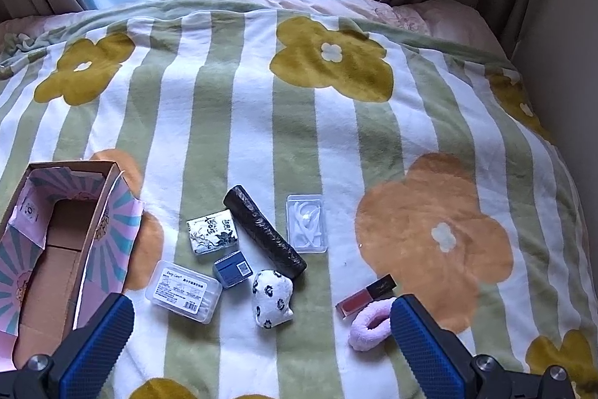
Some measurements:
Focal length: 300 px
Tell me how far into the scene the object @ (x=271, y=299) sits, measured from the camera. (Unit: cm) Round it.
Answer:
34 cm
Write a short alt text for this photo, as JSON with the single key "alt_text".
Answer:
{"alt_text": "Small items and an open box lie on a bed with a striped floral blanket, seen between two gripper fingers."}
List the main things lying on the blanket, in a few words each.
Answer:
Open cardboard box, clear plastic cases, black cylindrical item, small blue box, floral-patterned box, black-and-white patterned item, red tube with black cap, fluffy ring
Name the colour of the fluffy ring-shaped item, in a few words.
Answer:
Pale pink
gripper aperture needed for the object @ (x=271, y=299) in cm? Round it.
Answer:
5 cm
